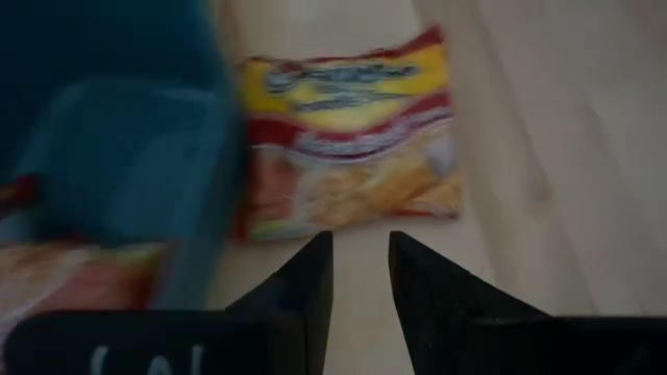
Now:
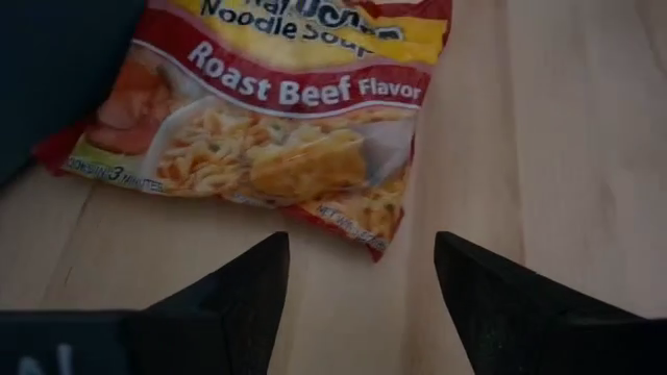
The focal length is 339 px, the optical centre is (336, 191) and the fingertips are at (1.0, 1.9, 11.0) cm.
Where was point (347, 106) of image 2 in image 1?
[407, 137]
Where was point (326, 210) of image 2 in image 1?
[416, 204]
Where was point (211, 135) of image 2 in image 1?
[330, 187]
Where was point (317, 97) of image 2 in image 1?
[386, 139]
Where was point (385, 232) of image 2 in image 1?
[456, 204]
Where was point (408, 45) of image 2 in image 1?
[425, 76]
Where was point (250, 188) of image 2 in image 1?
[368, 209]
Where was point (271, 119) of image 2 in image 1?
[364, 163]
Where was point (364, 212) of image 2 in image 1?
[439, 196]
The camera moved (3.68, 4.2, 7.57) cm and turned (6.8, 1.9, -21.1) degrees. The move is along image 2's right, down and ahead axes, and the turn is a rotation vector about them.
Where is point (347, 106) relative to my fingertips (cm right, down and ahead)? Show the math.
In image 1: (407, 137)
Lens distortion: small
Corrected for the turn = (407, 137) rotated by (-6.8, -1.9, 21.1) degrees = (402, 204)
Disparity in y = 204 − 106 = 98 px
Pixels from centre = 204 − 191 = 13 px
Depth = (focal length × move down − pixels from centre × move ahead) ÷ disparity = (339 × 4.2 − 13 × 7.57) ÷ 98 = (1423.8 − 98.41) ÷ 98 = 1325.39 ÷ 98 = 13.5 cm
Right of the camera = (x − centre x) × depth ÷ focal length = (347 − 336) × 13.5 ÷ 339 = 0.4 cm
Down from the camera = (y − centre y) × depth ÷ focal length = (106 − 191) × 13.5 ÷ 339 = -3.4 cm
From the fingertips = (right, down, depth) − fingertips = (0.4, -3.4, 13.5) − (1.0, 1.9, 11.0) = (-0.6, -5.3, 2.5) cm
Would closing now pinch that exact spot? no
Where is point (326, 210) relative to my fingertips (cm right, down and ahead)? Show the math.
In image 1: (416, 204)
Lens distortion: small
Corrected for the turn = (416, 204) rotated by (-6.8, -1.9, 21.1) degrees = (388, 270)
Disparity in x = 388 − 326 = 62 px
Pixels from centre = 388 − 336 = 52 px
Depth = (focal length × move right − pixels from centre × move ahead) ÷ disparity = (339 × 3.68 − 52 × 7.57) ÷ 62 = (1247.52 − 393.64) ÷ 62 = 853.88 ÷ 62 = 13.8 cm
Right of the camera = (x − centre x) × depth ÷ focal length = (326 − 336) × 13.8 ÷ 339 = -0.4 cm
Down from the camera = (y − centre y) × depth ÷ focal length = (210 − 191) × 13.8 ÷ 339 = 0.8 cm
From the fingertips = (right, down, depth) − fingertips = (-0.4, 0.8, 13.8) − (1.0, 1.9, 11.0) = (-1.4, -1.1, 2.8) cm
Would closing now pinch that exact spot? no
